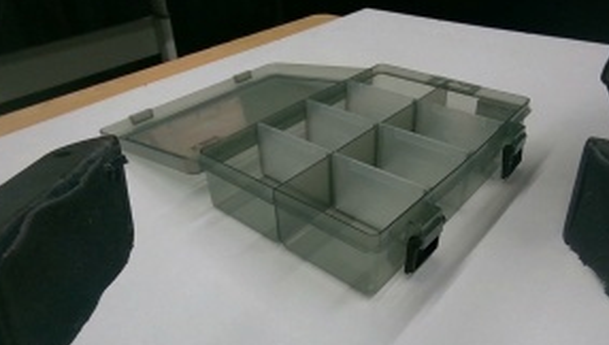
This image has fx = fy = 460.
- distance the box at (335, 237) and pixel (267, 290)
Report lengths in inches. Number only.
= 1.9
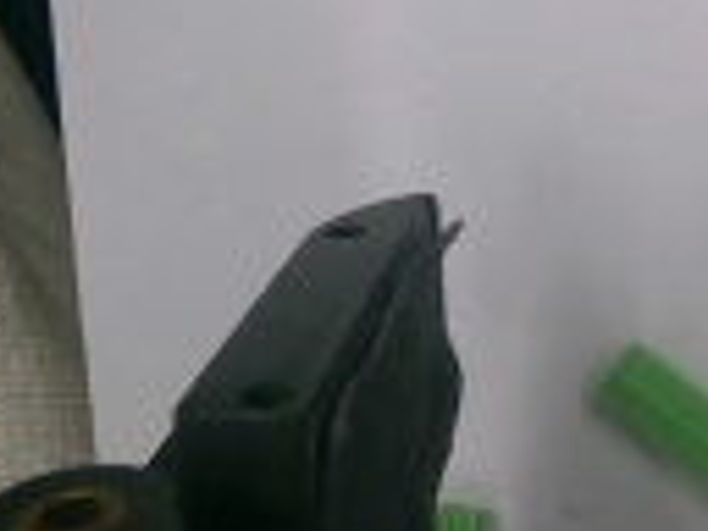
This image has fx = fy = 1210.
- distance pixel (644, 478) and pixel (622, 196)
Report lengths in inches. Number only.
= 1.2
